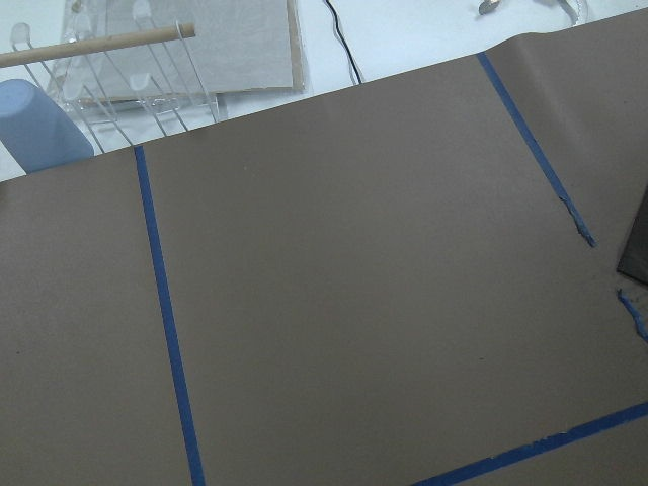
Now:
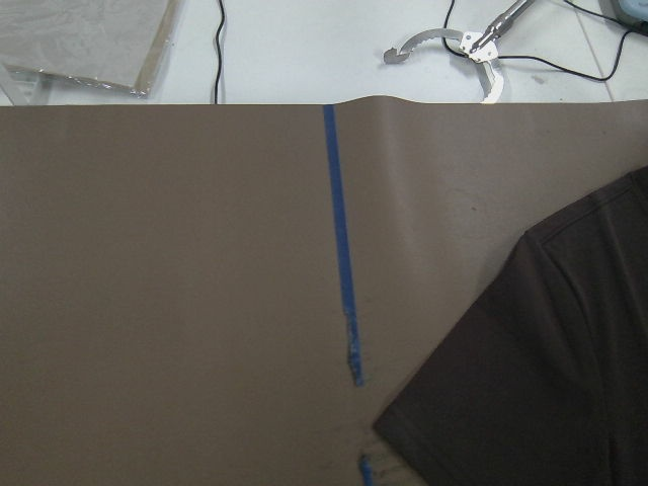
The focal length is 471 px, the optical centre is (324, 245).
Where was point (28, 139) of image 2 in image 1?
[272, 135]
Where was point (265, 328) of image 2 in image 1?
[509, 224]
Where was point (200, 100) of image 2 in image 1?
[347, 83]
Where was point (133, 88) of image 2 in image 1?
[292, 87]
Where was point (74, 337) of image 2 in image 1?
[376, 262]
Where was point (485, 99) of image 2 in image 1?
[576, 22]
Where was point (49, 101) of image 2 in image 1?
[229, 115]
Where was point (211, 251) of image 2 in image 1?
[444, 180]
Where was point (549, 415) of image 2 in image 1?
out of view
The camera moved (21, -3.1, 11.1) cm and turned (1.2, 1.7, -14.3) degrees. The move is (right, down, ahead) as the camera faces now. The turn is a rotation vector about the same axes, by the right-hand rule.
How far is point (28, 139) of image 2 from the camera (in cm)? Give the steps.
In image 1: (272, 135)
Lens distortion: small
Without the rotation = (272, 135) rotated by (-1.2, -1.7, 14.3) degrees = (286, 134)
Parallax in x = 286 - 28 = 258 px
Pixels from centre = 286 - 324 = -38 px
Depth = (focal length × move right - pixels from centre × move ahead) / parallax = (471 × 21 - (-38) × 11.1) / 258 = (9891 - (-421.8)) / 258 = 10312.8 / 258 = 40.0 cm
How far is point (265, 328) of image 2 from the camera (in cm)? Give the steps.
In image 1: (509, 224)
Lens distortion: small
Without the rotation = (509, 224) rotated by (-1.2, -1.7, 14.3) degrees = (491, 278)
Parallax in x = 491 - 265 = 226 px
Pixels from centre = 491 - 324 = 167 px
Depth = (focal length × move right - pixels from centre × move ahead) / parallax = (471 × 21 - 167 × 11.1) / 226 = (9891 - 1853.7) / 226 = 8037.3 / 226 = 35.6 cm
